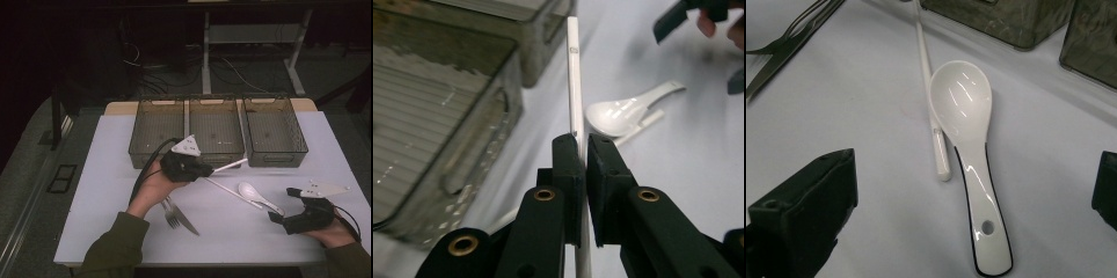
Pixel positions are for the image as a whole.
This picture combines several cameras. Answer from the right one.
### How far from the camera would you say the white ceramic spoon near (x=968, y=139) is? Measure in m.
approx. 0.16 m

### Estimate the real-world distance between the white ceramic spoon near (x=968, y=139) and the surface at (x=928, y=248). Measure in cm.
approx. 7 cm

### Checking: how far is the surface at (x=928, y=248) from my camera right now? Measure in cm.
approx. 13 cm

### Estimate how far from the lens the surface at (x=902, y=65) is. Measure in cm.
approx. 22 cm

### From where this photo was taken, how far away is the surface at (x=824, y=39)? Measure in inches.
approx. 11 in

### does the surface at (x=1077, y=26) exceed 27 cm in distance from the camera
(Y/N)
N

